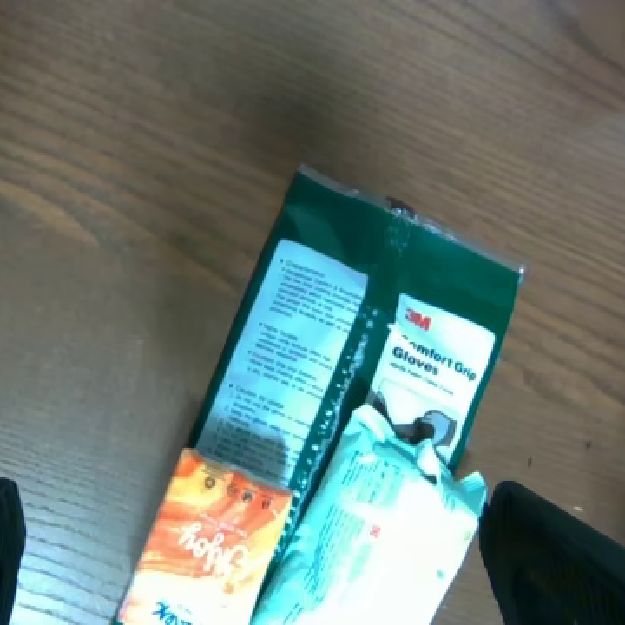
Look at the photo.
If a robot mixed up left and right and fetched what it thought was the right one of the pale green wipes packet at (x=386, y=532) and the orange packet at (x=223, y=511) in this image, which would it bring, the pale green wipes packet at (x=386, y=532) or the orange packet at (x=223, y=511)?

the orange packet

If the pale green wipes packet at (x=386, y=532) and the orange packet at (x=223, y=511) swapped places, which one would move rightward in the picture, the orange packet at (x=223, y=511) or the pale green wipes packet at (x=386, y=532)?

the orange packet

